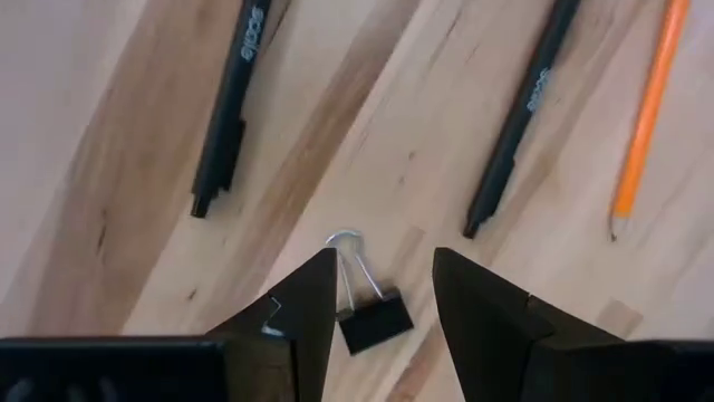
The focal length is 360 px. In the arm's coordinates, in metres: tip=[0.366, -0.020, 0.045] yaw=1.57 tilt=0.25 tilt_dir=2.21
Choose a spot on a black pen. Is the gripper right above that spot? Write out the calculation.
Black pen: at (494, 179)
Spot straight below the gripper: (356, 221)
Offset right in the picture ≈ 0.064 m
Offset up in the picture ≈ 0.019 m
Picture right, in the arm's axes = (cos(yaw), sin(yaw)) = (cos(1.57), sin(1.57)) = (0.001, 1.000)
Picture up, in the arm's axes = (-sin(yaw), cos(yaw)) = (-1.000, 0.001)
Move = offset right × picture right + offset up × picture up = 0.064 × (0.001, 1.000) + 0.019 × (-1.000, 0.001) = (-0.019, 0.064) m
Target = tip + move = (0.366, -0.020) + (-0.019, 0.064) = (0.347, 0.044) m
Length of the move = √((-0.019)² + 0.064²) = 0.067 m
Lined up (within 0.02 m)? 0.067 ≥ 0.02, so no
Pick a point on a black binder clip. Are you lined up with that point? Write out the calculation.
Black binder clip: at (373, 322)
Spot straight below the gripper: (356, 221)
Offset right in the picture ≈ 0.007 m
Offset up in the picture ≈ -0.047 m
Picture right, in the arm's axes = (cos(yaw), sin(yaw)) = (cos(1.57), sin(1.57)) = (0.001, 1.000)
Picture up, in the arm's axes = (-sin(yaw), cos(yaw)) = (-1.000, 0.001)
Move = offset right × picture right + offset up × picture up = 0.007 × (0.001, 1.000) + (-0.047) × (-1.000, 0.001) = (0.047, 0.007) m
Target = tip + move = (0.366, -0.020) + (0.047, 0.007) = (0.413, -0.013) m
Length of the move = √(0.047² + 0.007²) = 0.048 m
Lined up (within 0.02 m)? 0.048 ≥ 0.02, so no
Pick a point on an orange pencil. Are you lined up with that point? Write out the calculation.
Orange pencil: at (636, 155)
Spot straight below the gripper: (356, 221)
Offset right in the picture ≈ 0.148 m
Offset up in the picture ≈ 0.028 m
Picture right, in the arm's axes = (cos(yaw), sin(yaw)) = (cos(1.57), sin(1.57)) = (0.001, 1.000)
Picture up, in the arm's axes = (-sin(yaw), cos(yaw)) = (-1.000, 0.001)
Move = offset right × picture right + offset up × picture up = 0.148 × (0.001, 1.000) + 0.028 × (-1.000, 0.001) = (-0.028, 0.148) m
Target = tip + move = (0.366, -0.020) + (-0.028, 0.148) = (0.338, 0.128) m
Length of the move = √((-0.028)² + 0.148²) = 0.151 m
Lined up (within 0.02 m)? 0.151 ≥ 0.02, so no
